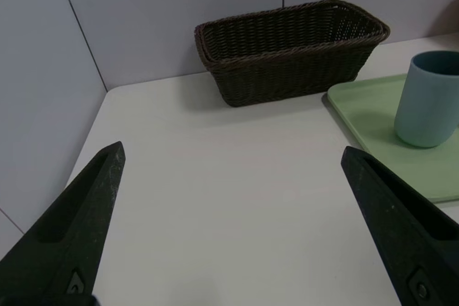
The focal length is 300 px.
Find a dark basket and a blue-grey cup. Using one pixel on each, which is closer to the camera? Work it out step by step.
Dark basket: at (278, 53), depth ≈ 43.5 cm
Blue-grey cup: at (442, 110), depth ≈ 33.3 cm
Compare the depths: 33.3 < 43.5
Closer to the camera: blue-grey cup
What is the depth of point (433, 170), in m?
0.348
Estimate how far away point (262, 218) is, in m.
0.337
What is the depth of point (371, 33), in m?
0.468
